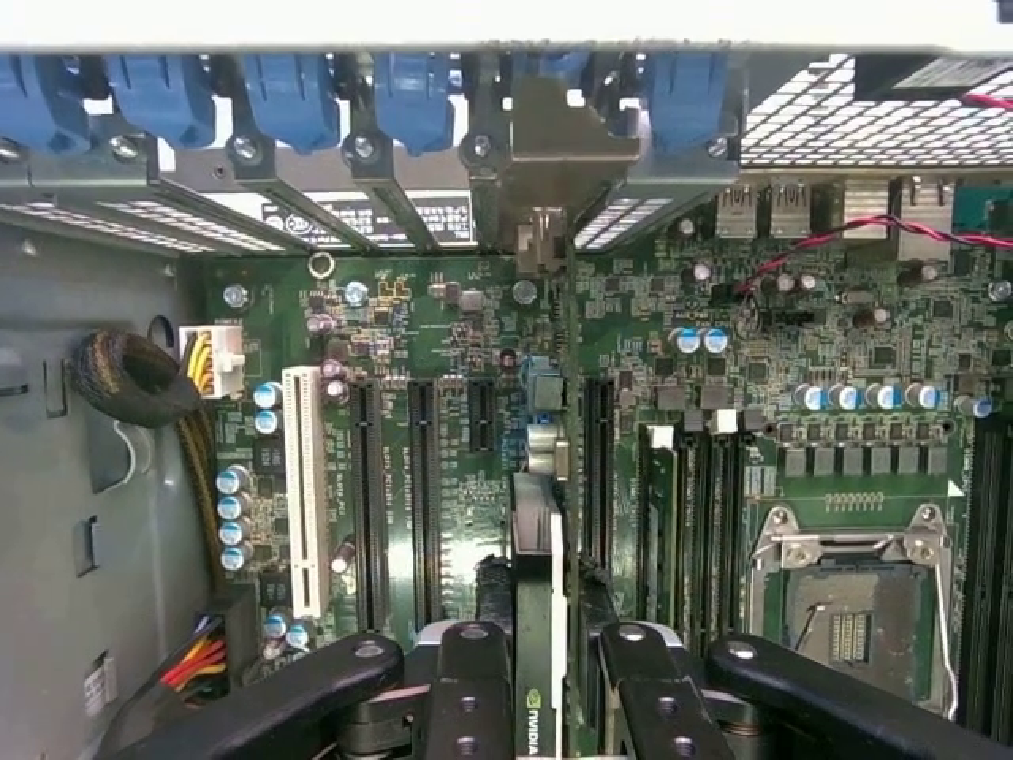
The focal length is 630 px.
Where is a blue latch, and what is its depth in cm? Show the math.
Pixel: (285, 94)
Opposite edges: (253, 108), (332, 93)
Apparent size = sqrt((332 - 253)^2 + (108 - 93)^2) = 80 px
Physical size ≈ 1.2 cm
Distance = focal length * physical size / apparent size = 630 * 1.2 / 80 = 9.4 cm
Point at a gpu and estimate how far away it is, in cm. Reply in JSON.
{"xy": [538, 619], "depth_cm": 12.6}
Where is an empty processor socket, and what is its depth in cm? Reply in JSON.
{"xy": [849, 596], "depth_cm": 22.9}
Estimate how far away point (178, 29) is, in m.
0.065
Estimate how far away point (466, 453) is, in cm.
22.3
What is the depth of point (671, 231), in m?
0.215
